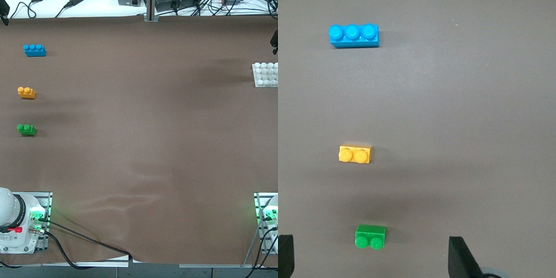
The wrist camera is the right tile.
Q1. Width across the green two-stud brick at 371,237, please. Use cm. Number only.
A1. 4.5

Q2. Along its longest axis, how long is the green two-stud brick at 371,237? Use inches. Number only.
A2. 2.6

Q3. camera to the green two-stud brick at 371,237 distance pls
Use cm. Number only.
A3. 55.9

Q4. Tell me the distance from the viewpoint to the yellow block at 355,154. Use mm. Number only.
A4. 528

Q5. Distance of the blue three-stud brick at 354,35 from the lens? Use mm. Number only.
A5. 505

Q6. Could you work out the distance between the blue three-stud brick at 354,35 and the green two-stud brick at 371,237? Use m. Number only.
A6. 0.412

